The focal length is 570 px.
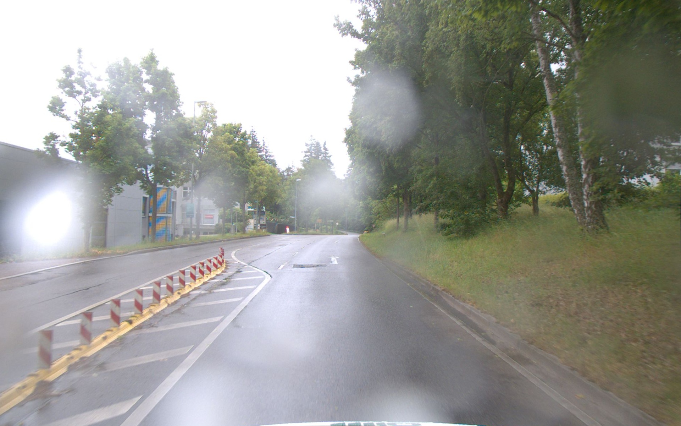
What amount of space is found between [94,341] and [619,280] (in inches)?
305

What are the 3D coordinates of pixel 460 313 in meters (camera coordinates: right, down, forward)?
(1.86, 1.61, 9.31)

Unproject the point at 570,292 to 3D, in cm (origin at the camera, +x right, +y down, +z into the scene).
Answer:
(350, 124, 895)

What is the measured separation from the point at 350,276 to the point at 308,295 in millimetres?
3904

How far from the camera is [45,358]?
5211mm

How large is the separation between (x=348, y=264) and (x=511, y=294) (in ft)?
36.4

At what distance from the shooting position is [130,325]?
8.08m

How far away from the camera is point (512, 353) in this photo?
658 cm

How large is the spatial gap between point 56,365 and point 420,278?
9524 millimetres

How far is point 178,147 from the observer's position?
3062cm

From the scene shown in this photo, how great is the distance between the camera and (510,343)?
23.2 feet

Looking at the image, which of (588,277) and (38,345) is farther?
(588,277)

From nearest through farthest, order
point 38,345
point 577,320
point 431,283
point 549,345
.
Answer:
point 38,345, point 549,345, point 577,320, point 431,283

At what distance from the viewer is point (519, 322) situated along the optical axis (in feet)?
24.7

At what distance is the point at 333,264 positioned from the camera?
2004 centimetres

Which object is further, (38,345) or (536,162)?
(536,162)

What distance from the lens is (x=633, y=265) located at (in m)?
9.64

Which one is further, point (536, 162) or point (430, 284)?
point (536, 162)

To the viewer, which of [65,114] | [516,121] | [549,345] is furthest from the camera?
[516,121]

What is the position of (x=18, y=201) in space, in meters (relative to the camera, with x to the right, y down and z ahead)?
(-17.16, -0.42, 30.04)

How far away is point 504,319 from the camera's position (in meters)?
7.79

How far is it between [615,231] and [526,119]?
297 inches

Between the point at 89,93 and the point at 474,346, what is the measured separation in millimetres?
20239
